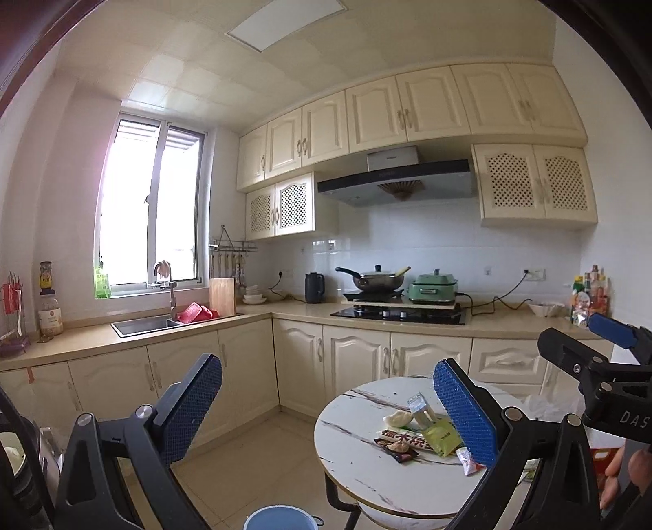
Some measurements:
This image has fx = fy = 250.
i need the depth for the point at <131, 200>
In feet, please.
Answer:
Seen from the camera, the point at <131, 200> lies at a depth of 4.8 ft.
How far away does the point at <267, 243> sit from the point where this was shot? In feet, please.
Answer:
The camera sees the point at <267, 243> at a depth of 8.2 ft.
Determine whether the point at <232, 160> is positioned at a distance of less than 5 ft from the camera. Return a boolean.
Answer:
False
